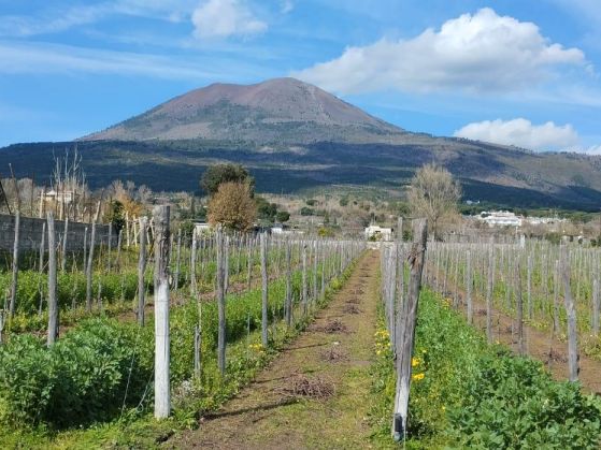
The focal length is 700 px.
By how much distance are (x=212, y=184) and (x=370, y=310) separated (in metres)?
42.3

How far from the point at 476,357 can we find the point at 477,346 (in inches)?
84.7

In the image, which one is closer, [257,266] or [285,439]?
[285,439]

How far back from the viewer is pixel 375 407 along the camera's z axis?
8964mm

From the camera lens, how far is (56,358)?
746 cm

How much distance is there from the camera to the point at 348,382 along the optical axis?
1098 cm

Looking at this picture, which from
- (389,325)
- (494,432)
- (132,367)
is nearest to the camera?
(494,432)

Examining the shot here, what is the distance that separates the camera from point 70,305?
58.6ft

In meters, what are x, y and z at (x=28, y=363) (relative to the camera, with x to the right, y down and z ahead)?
(-2.72, 1.39, 7.12)

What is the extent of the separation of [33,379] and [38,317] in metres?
8.43

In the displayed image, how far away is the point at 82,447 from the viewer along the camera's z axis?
682cm

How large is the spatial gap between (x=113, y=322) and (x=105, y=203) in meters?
31.3

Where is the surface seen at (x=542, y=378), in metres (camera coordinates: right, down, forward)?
(2.36, 1.50, 6.75)

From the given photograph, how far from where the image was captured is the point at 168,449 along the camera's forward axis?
7.11 metres

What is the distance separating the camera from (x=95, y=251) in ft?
98.6

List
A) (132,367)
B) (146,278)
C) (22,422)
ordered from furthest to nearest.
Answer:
(146,278) → (132,367) → (22,422)

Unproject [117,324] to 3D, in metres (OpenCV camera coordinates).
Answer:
(-2.53, 1.39, 9.83)

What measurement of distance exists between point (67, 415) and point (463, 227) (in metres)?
46.4

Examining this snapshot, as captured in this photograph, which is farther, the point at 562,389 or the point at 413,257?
the point at 413,257

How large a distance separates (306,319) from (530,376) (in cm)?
1130

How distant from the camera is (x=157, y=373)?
801 cm

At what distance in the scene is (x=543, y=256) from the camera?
22.5 m
